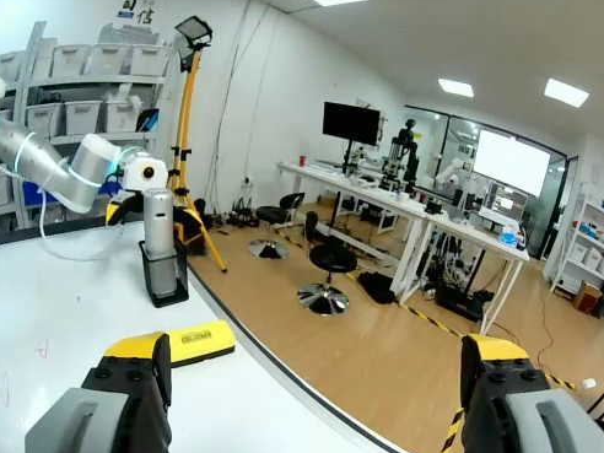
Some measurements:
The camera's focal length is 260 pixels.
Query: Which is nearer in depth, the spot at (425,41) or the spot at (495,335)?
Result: the spot at (495,335)
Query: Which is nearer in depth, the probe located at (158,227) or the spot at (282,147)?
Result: the probe located at (158,227)
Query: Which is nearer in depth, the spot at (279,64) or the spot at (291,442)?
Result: the spot at (291,442)
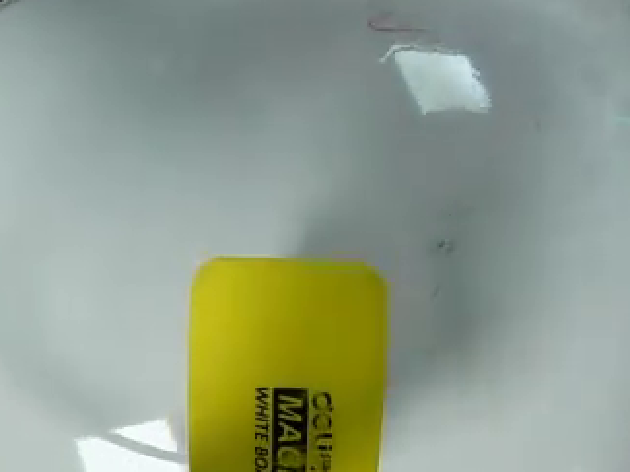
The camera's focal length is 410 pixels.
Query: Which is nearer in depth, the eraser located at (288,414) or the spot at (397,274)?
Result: the eraser located at (288,414)
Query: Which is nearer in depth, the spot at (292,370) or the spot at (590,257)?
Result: the spot at (292,370)
